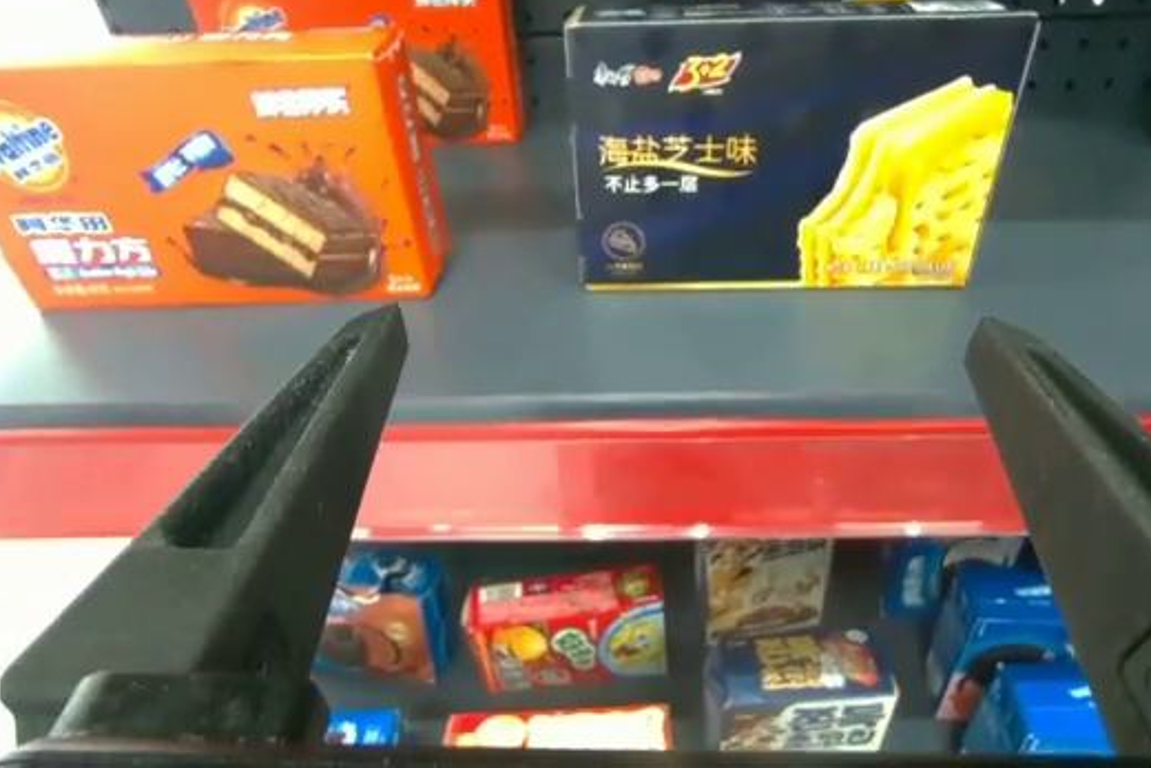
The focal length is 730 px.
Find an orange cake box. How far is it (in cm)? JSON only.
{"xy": [193, 169], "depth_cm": 27.4}
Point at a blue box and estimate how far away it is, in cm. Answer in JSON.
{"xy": [999, 625], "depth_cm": 50.3}
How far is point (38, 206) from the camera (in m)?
0.286
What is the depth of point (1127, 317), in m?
0.290
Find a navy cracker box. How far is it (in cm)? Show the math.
Location: (789, 127)
Endpoints: (574, 146), (1004, 143)
Span in pixels = √((1004 - 574)² + (146 - 143)²) = 430 px
Actual span ≈ 15.8 cm
Depth = focal length · actual span / span in pixels = 730 · 15.8 / 430 = 26.8 cm
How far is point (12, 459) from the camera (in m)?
0.258
